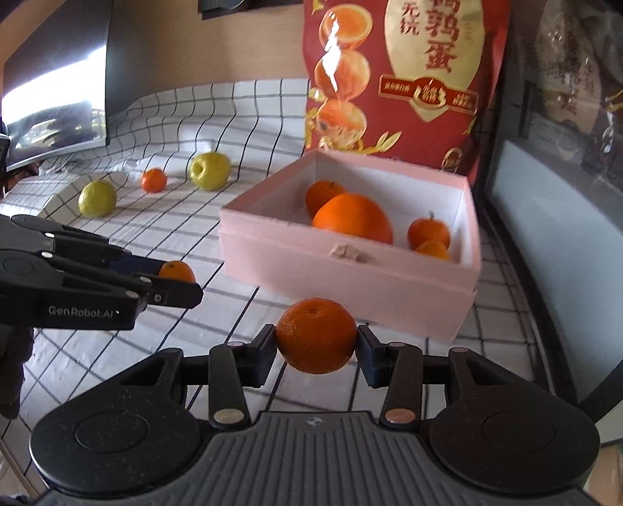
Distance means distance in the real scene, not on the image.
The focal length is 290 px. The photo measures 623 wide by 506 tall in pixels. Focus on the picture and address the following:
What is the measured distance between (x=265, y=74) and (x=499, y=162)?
0.394m

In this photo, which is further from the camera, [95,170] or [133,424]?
[95,170]

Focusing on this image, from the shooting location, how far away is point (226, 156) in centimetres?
40.7

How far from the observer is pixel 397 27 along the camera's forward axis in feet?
0.801

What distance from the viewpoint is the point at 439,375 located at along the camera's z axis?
0.265 feet

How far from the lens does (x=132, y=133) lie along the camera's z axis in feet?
1.586

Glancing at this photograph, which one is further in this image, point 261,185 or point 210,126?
point 210,126

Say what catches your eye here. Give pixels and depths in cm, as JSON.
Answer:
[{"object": "larger orange tangerine", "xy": [315, 334], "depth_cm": 11.1}]

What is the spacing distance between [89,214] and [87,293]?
36.7 cm

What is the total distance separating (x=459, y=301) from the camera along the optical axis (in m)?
0.171

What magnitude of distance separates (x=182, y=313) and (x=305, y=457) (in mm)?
199

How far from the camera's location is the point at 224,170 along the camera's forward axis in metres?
0.400

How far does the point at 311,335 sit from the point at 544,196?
0.777 ft

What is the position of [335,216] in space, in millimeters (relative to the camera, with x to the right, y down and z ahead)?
(17, -36, 221)

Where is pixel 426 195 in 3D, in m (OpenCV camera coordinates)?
(0.137, -0.082, 0.327)

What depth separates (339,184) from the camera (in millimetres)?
363

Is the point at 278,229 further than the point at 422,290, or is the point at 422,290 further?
the point at 278,229

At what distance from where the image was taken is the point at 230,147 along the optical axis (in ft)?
1.441
